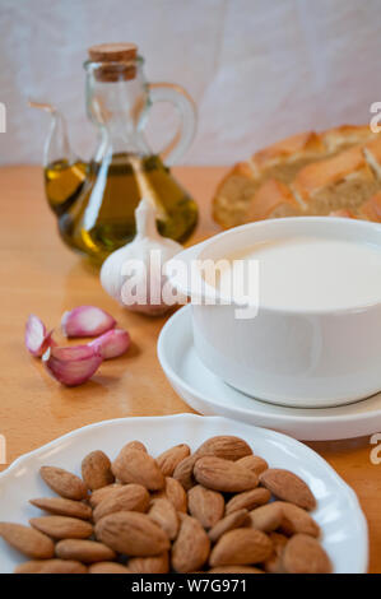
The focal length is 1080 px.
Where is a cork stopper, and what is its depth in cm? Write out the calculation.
Position in the image: (114, 61)
Endpoints: (89, 57), (135, 64)
Apparent span = sqrt((135 - 89)**2 + (64 - 57)**2) = 47 px
Actual span ~ 2.6 cm
Depth = focal length * actual span / apparent span = 1080 * 2.6 / 47 = 59.7 cm
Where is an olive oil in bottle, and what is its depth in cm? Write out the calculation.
Position in the image: (116, 158)
Endpoints: (98, 263), (129, 43)
Apparent span = sqrt((129 - 98)**2 + (263 - 43)**2) = 222 px
Actual span ~ 13.0 cm
Depth = focal length * actual span / apparent span = 1080 * 13.0 / 222 = 63.2 cm
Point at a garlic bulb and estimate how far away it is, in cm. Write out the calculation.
Position in the image: (140, 265)
Endpoints: (133, 310), (152, 202)
Apparent span = sqrt((152 - 133)**2 + (310 - 202)**2) = 110 px
Actual span ~ 6.0 cm
Depth = focal length * actual span / apparent span = 1080 * 6.0 / 110 = 58.9 cm
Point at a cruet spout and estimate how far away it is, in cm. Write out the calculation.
Position in the image: (60, 163)
Endpoints: (49, 103), (68, 210)
Apparent span = sqrt((68 - 49)**2 + (210 - 103)**2) = 109 px
Actual span ~ 6.7 cm
Depth = focal length * actual span / apparent span = 1080 * 6.7 / 109 = 66.4 cm
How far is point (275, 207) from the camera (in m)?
0.65
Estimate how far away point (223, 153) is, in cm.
87.3
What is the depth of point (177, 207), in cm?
64.8
